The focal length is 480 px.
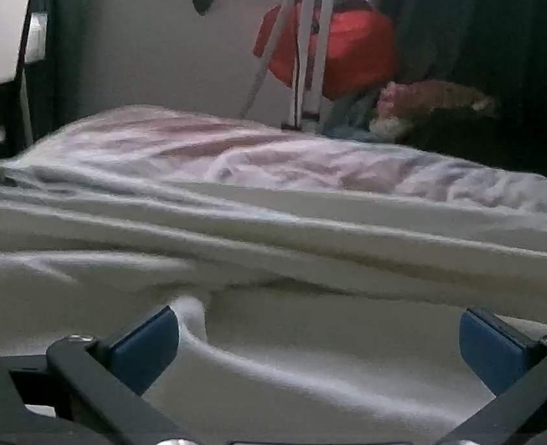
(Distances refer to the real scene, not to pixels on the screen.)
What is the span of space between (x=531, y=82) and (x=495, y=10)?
286 mm

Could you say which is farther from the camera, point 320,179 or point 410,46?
point 410,46

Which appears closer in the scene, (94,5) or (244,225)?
(244,225)

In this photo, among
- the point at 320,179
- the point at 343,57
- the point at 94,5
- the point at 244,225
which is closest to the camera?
the point at 244,225

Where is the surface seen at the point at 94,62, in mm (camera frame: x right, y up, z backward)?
(-740, 636, -1793)

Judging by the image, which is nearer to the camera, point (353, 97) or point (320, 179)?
point (320, 179)

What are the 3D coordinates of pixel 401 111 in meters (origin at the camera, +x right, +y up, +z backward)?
(0.384, 0.334, -1.394)

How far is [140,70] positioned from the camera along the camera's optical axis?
1.780 meters

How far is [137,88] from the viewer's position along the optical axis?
1.803 metres

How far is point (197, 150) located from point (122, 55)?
4.610ft

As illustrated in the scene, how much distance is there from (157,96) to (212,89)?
227 mm

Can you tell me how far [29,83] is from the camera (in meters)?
1.697

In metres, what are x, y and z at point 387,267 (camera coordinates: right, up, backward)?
(0.080, -0.032, -0.332)

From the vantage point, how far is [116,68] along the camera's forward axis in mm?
1789

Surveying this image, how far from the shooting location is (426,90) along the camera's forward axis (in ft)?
4.693

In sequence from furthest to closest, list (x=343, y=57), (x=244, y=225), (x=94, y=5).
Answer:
(x=94, y=5) > (x=343, y=57) > (x=244, y=225)

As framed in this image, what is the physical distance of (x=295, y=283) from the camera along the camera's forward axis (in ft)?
1.076

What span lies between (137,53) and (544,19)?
1523 millimetres

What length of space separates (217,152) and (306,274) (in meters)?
0.315

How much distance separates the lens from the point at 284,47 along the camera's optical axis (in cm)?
133.8

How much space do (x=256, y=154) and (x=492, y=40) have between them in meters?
1.264

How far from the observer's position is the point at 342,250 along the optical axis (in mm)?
328

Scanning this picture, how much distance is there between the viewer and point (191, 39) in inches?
67.37
